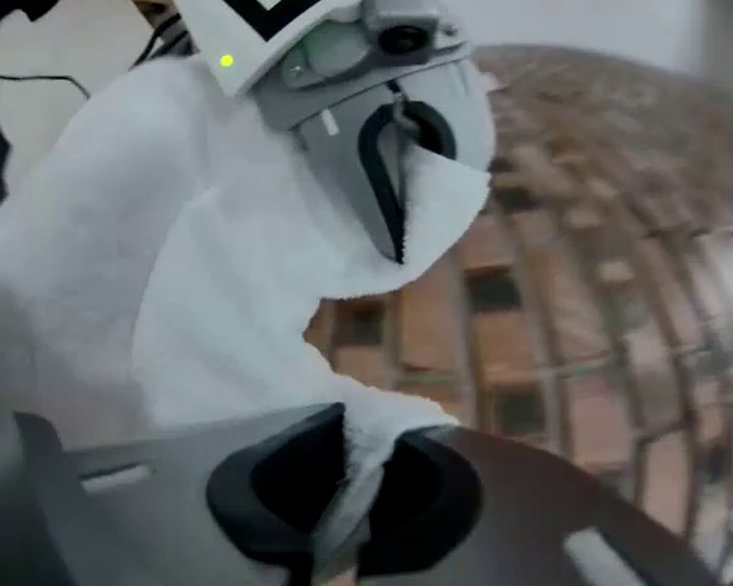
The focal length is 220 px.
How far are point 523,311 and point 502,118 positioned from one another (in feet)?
1.41

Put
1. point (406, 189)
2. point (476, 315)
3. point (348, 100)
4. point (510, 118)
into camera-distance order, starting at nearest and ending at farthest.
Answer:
1. point (348, 100)
2. point (406, 189)
3. point (476, 315)
4. point (510, 118)

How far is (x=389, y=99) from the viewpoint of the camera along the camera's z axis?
8.8cm

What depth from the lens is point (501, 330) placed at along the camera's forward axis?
163mm

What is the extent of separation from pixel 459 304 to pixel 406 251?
0.08m

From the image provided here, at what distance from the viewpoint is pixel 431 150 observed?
108 mm

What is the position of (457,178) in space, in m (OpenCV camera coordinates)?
(0.048, -0.060, 0.106)

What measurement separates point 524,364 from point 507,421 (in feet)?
0.14

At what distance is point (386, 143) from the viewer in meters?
0.11

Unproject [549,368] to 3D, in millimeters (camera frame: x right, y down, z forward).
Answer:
(136, 55, 135)

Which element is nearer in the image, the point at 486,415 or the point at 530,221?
the point at 486,415

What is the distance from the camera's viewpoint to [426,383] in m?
0.16

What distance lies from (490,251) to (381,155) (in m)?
0.15

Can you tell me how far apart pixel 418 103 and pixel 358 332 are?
0.18 metres

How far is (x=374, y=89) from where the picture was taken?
86mm

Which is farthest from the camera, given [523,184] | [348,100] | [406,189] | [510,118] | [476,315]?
[510,118]

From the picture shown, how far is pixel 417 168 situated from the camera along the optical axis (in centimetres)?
11.0

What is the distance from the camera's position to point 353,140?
10.3 centimetres

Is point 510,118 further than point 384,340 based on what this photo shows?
Yes

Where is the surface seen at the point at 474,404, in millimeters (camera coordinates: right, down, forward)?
(79, 80, 143)

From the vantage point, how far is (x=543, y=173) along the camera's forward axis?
23.3 centimetres

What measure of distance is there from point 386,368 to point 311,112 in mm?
185
